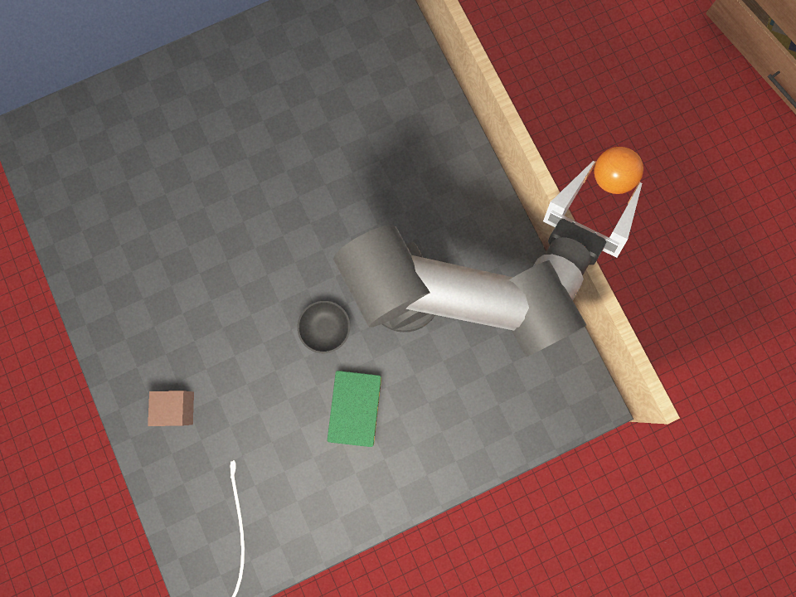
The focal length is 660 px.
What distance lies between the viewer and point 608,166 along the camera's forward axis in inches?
39.17

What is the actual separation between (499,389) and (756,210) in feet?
4.180

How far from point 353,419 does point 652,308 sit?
1154mm

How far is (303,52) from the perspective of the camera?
117.3 centimetres

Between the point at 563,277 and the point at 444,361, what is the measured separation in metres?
0.275

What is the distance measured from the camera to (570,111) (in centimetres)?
196.7

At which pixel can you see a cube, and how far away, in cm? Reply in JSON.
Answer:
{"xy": [171, 408], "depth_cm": 102.1}

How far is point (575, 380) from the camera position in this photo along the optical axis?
1.076 m

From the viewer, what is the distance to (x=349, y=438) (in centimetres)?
103.6

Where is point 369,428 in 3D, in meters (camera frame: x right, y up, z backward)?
(-0.045, -0.203, -1.039)

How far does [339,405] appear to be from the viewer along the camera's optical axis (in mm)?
1045

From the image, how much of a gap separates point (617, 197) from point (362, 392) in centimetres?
120.0

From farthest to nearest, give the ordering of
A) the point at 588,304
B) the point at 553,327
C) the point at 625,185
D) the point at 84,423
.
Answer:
the point at 84,423, the point at 588,304, the point at 625,185, the point at 553,327

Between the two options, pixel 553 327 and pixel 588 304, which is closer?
pixel 553 327

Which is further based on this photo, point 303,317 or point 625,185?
point 303,317

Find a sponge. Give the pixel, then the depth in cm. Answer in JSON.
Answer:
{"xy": [354, 409], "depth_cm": 104.3}

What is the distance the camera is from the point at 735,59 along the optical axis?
199.0 cm

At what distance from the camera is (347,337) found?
1.063 m

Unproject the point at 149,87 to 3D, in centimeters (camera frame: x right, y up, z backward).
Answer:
(-43.6, 37.0, -116.4)
